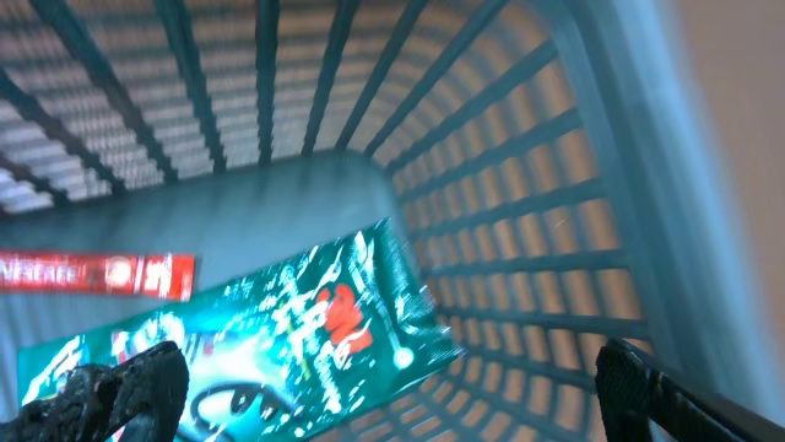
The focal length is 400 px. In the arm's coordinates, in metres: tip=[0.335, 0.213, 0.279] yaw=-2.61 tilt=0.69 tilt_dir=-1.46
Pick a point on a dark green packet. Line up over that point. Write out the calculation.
Dark green packet: pixel (309, 339)
Going straight down, the gripper lands at: (295, 308)
Gap right in the image ≈ 0.012 m
Gap up in the image ≈ -0.025 m
Image right, in the arm's axes = (cos(yaw), sin(yaw)) = (cos(-2.61), sin(-2.61)) = (-0.862, -0.507)
Image up, in the arm's axes = (-sin(yaw), cos(yaw)) = (0.507, -0.862)
Move = gap right * image right + gap up * image up = 0.012 * (-0.862, -0.507) + (-0.025) * (0.507, -0.862) = (-0.023, 0.015) m
New position = tip + move = (0.335, 0.213) + (-0.023, 0.015) = (0.312, 0.228) m
Length of the move = sqrt((-0.023)^2 + 0.015^2) = 0.027 m
Already lined up (within 0.02 m)? 0.027 >= 0.02, so no
